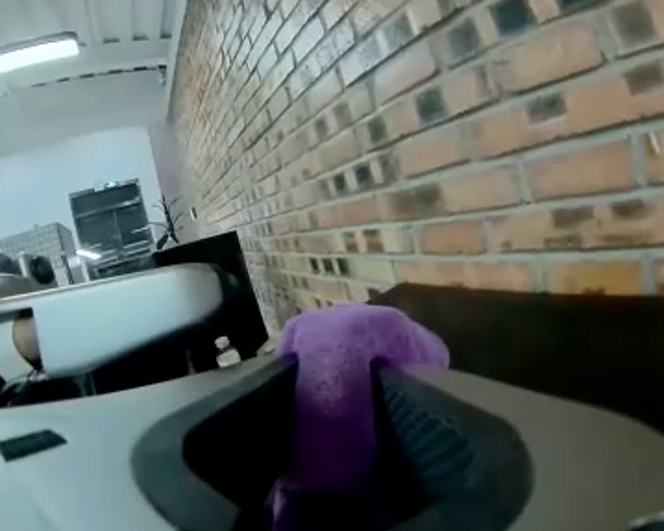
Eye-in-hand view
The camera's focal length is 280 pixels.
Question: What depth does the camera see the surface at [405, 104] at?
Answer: 34.8 centimetres

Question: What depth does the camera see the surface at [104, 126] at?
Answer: 198.2 centimetres

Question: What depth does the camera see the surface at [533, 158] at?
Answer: 24.9 centimetres

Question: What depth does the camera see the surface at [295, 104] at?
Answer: 55.9 centimetres

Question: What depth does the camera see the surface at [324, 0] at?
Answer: 37.1 centimetres

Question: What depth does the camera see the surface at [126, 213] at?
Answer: 300.4 centimetres

